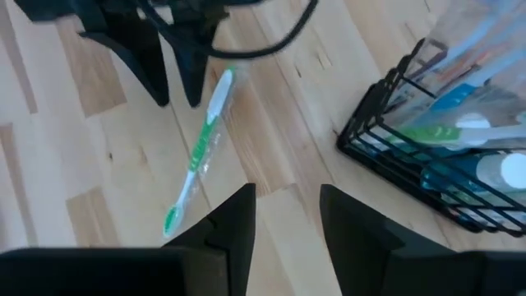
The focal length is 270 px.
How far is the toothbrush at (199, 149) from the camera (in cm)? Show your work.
True size ≈ 18.4 cm
Edge pixels: (166, 237), (232, 67)
Size in pixels = √((232 − 166)² + (237 − 67)²) = 182 px
Distance from the camera = focal length × true size / size in pixels = 270 × 18.4 / 182 = 27.3 cm
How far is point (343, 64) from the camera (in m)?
0.288
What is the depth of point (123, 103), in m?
0.282
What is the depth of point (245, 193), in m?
0.095
